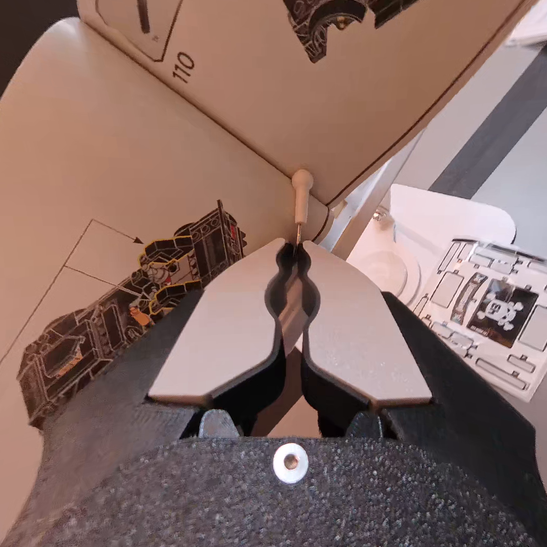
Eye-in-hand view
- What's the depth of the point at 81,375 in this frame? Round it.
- 11 cm
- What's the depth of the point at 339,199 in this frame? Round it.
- 14 cm
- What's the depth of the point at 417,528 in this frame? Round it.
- 4 cm
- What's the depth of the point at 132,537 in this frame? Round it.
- 4 cm
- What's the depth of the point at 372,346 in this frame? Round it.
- 7 cm
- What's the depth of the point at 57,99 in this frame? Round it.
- 10 cm
